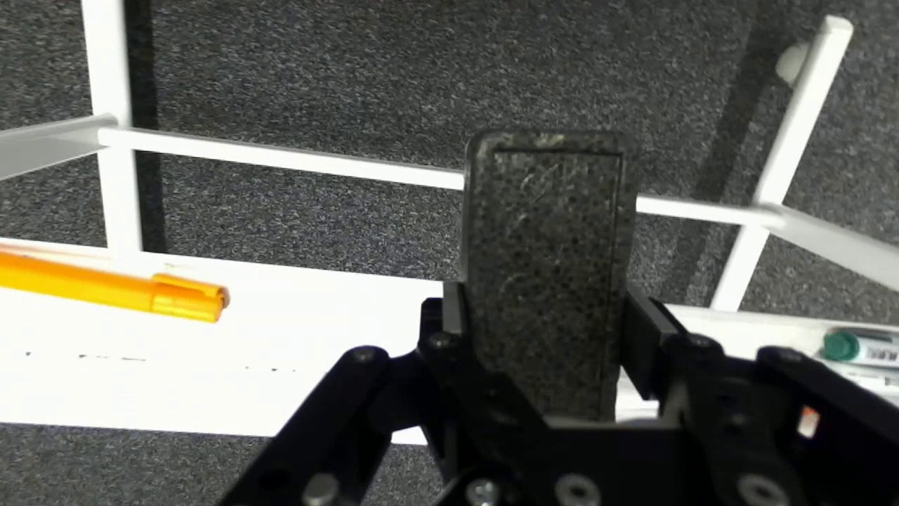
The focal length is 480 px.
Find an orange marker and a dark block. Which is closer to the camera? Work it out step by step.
Orange marker: pixel (106, 284), depth ≈ 23.2 cm
Dark block: pixel (548, 225), depth ≈ 14.8 cm
Comparison: 14.8 < 23.2
Answer: dark block
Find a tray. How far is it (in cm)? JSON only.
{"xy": [281, 316], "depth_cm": 25.6}
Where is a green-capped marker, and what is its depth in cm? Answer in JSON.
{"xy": [861, 349], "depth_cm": 27.6}
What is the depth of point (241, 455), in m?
1.257
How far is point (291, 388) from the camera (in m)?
0.267
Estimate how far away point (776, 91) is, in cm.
102.1
